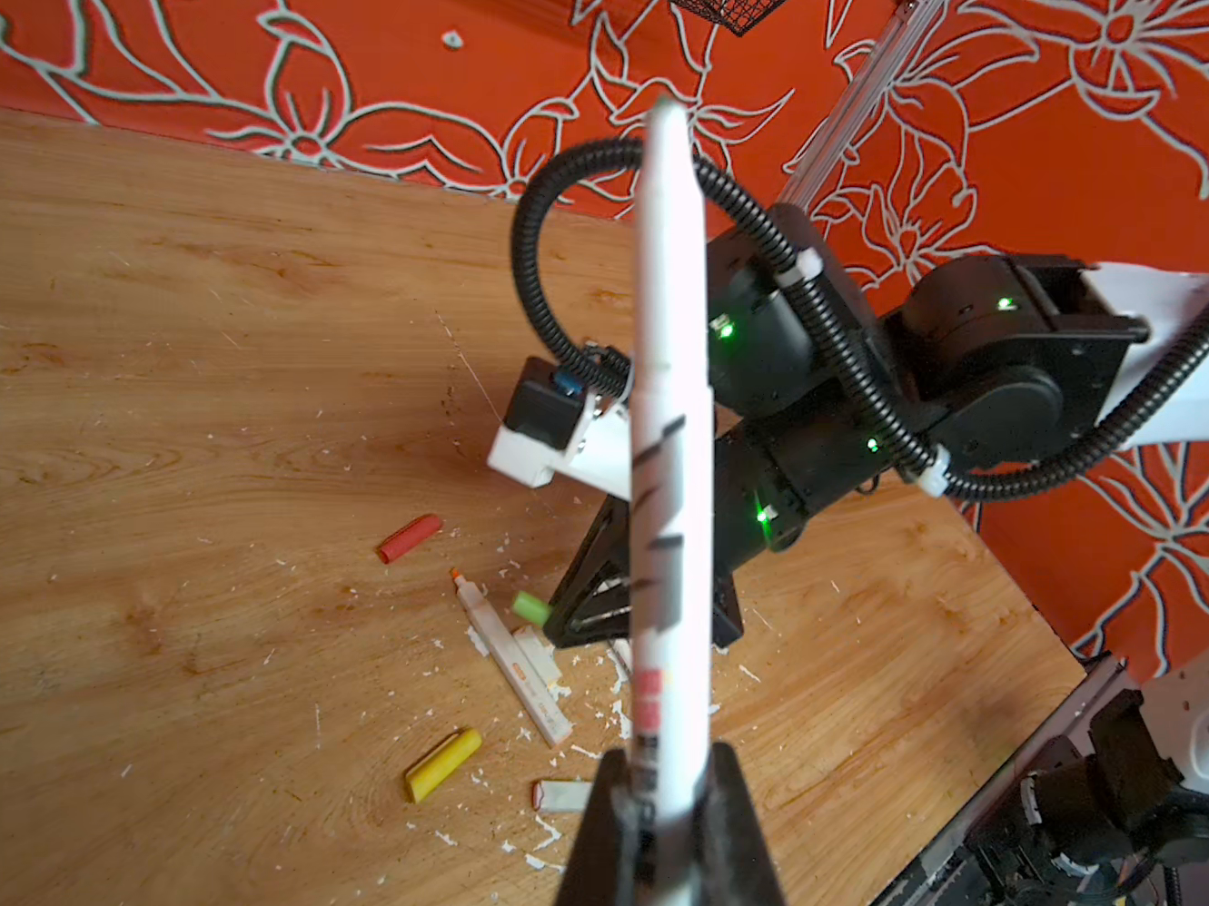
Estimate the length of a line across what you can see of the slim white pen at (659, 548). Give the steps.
True size ≈ 1.0 cm
Endpoints: (630, 548), (712, 548)
Size in the image = 712 − 630 = 82 px
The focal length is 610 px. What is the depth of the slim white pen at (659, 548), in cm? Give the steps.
Distance = focal length × true size ÷ size in the image = 610 × 1.0 ÷ 82 = 7.4 cm
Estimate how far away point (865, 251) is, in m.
0.93
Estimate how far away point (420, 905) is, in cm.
28.7
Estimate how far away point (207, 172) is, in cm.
52.3
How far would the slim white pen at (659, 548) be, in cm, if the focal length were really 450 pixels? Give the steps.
Distance = focal length × true size ÷ size in the image = 450 × 1.0 ÷ 82 = 5.5 cm
